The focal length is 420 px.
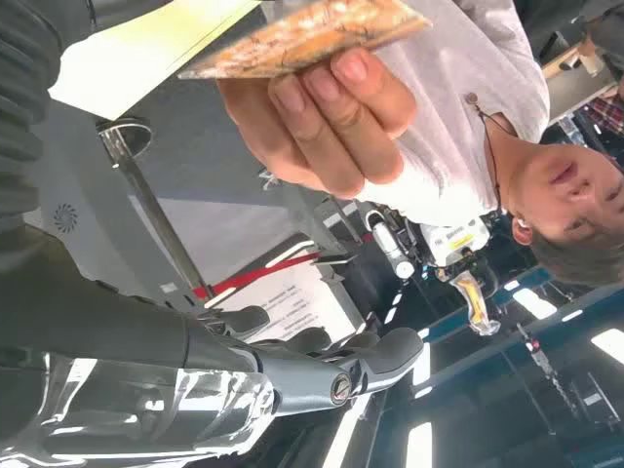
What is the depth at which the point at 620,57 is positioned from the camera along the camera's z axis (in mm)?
2032

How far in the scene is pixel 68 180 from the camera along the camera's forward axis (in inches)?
55.42

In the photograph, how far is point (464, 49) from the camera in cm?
65.7

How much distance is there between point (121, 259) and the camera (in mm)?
1376

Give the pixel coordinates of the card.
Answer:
(308, 33)

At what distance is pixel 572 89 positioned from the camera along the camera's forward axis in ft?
8.311

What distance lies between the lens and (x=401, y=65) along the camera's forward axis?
0.619 metres
